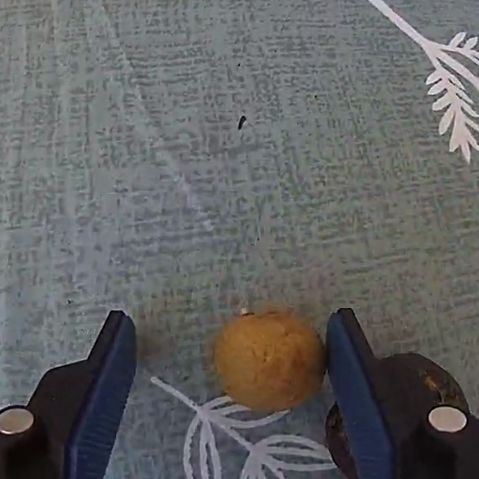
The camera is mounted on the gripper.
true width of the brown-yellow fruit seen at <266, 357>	2.6 cm.
